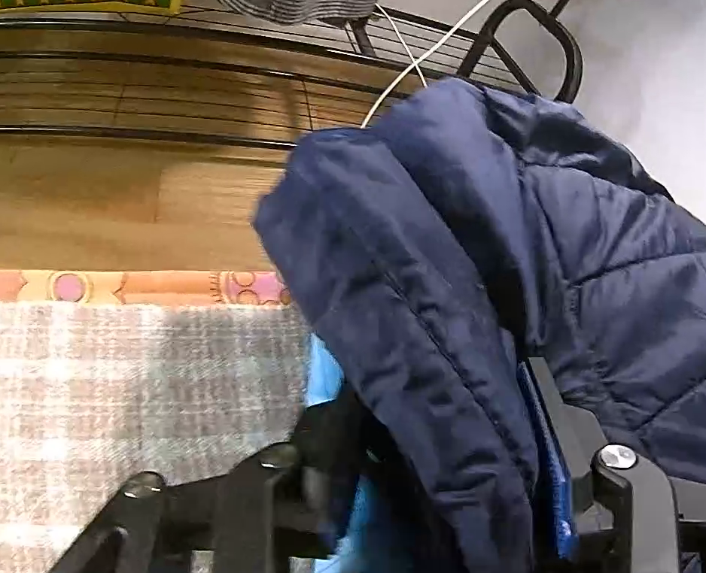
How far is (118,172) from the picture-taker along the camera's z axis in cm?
67.9

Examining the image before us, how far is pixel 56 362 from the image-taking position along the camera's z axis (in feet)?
0.547

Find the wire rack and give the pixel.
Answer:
[63, 56]

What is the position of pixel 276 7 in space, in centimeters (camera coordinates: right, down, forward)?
(-9.1, -28.4, 41.4)

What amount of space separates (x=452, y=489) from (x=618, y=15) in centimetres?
131.4

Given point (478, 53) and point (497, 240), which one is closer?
point (497, 240)

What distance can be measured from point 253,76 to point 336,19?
46.6 centimetres

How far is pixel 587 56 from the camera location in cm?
104.7

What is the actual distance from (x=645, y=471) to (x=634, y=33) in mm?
1245

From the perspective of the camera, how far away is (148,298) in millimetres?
219

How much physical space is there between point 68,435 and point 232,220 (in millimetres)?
595

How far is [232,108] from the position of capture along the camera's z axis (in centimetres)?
84.0

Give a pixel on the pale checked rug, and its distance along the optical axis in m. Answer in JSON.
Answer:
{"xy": [63, 394], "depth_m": 0.160}

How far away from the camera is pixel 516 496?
7.8 cm

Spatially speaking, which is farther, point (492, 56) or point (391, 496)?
point (492, 56)

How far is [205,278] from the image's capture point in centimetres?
24.2

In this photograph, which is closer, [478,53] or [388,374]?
[388,374]

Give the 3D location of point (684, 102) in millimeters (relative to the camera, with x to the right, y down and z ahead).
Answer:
(727, -412, 781)

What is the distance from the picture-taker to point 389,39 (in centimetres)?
75.1
